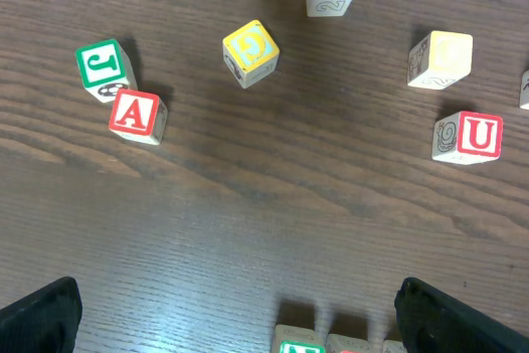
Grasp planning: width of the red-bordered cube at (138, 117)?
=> about 0.036 m
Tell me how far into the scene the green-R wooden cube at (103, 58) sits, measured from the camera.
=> about 0.226 m
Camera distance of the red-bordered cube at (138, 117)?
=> about 0.222 m
